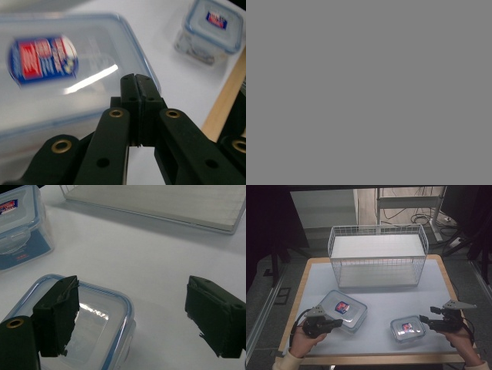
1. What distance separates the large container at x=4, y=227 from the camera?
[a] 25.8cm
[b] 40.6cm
[a]
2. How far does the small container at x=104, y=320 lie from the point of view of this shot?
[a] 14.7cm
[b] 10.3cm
[a]
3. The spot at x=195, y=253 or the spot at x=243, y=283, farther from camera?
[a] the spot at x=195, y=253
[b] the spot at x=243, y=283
[a]
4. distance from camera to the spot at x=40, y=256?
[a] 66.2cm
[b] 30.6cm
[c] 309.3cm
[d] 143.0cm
[b]
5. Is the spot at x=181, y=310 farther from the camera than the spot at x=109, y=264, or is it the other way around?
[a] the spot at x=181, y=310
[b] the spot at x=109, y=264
[b]
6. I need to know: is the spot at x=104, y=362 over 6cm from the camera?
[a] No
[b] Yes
[b]
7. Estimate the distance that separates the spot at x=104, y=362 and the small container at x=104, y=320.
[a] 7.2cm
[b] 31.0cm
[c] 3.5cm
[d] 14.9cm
[c]
